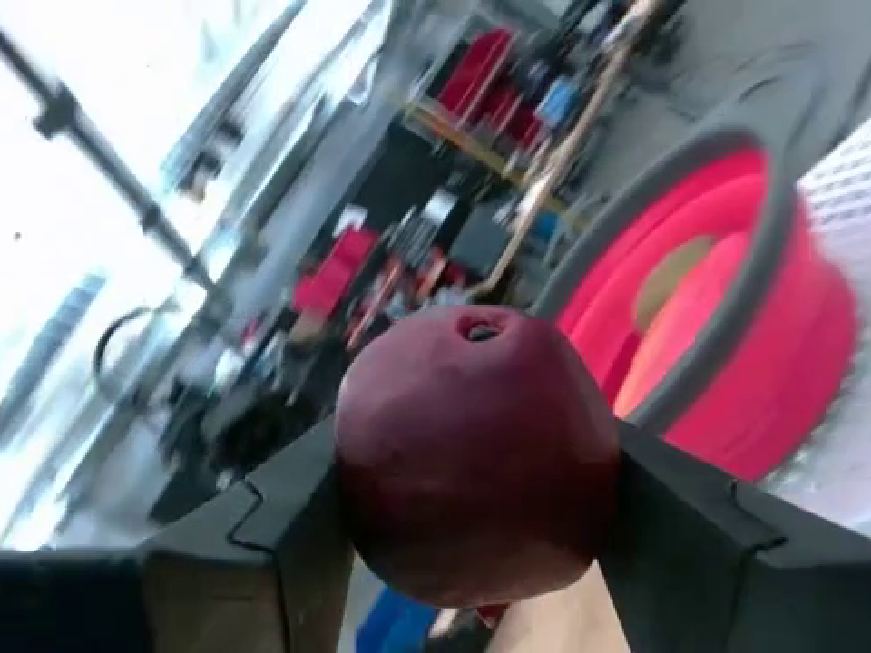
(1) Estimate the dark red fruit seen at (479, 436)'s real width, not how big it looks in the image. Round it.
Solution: Something like 0.04 meters.
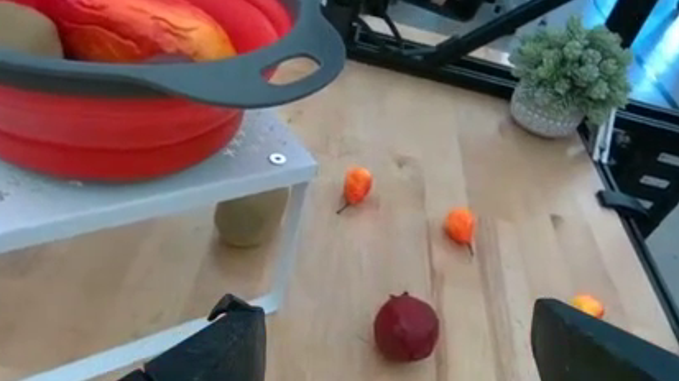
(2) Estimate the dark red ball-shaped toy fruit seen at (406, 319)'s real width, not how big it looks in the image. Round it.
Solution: Something like 0.04 meters.
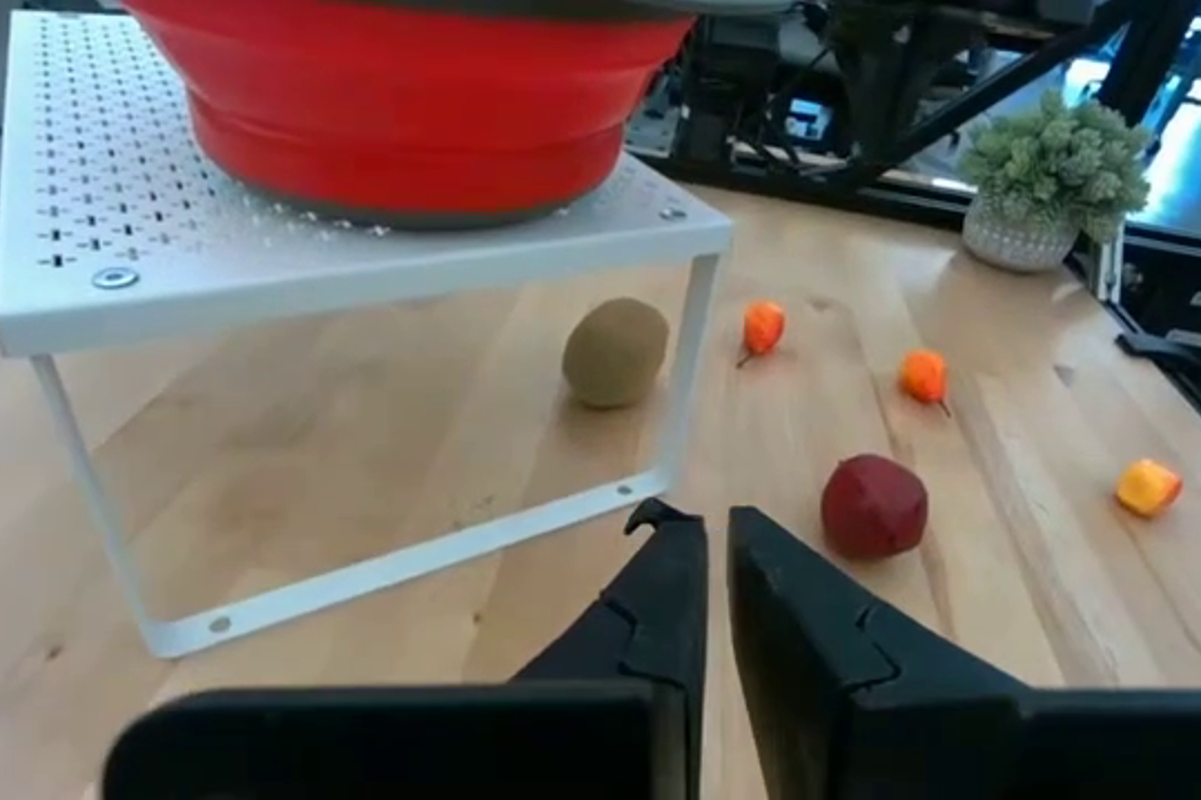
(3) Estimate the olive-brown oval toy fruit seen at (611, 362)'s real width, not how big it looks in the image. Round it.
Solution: Something like 0.05 meters.
